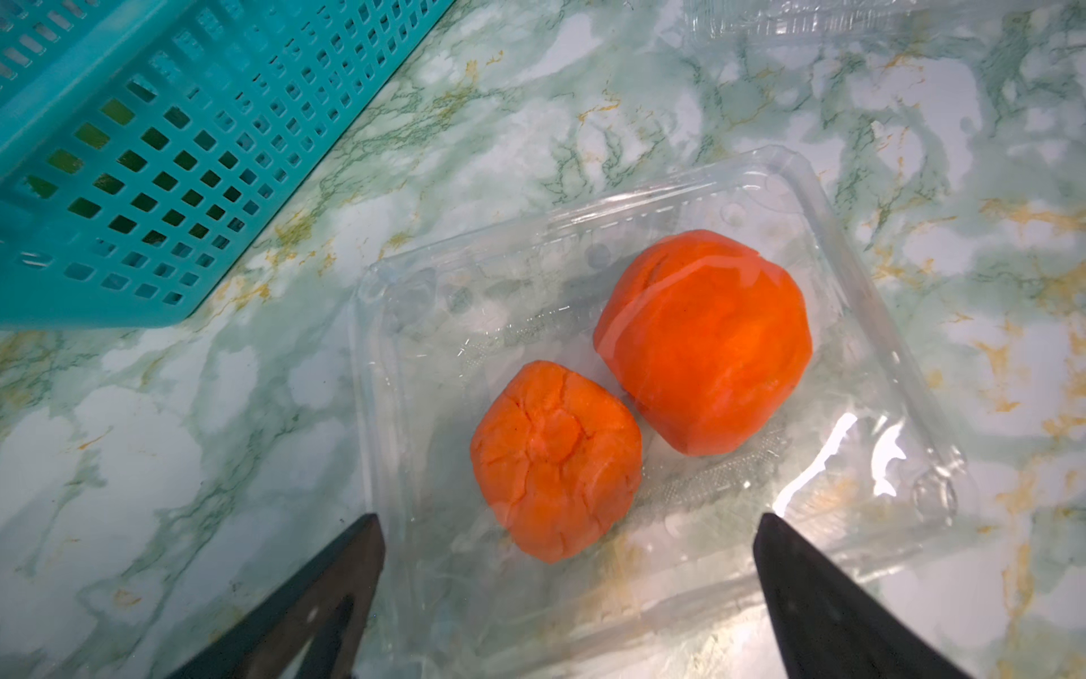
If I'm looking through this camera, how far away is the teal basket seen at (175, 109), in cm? 14.7 cm.
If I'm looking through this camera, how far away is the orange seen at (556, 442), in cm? 13.1 cm.
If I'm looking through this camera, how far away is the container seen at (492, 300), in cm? 19.7 cm.
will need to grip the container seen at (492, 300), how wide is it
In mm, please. 258 mm.
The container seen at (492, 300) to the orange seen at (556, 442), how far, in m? 0.089 m.
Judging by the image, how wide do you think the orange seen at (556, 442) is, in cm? 5.9 cm.
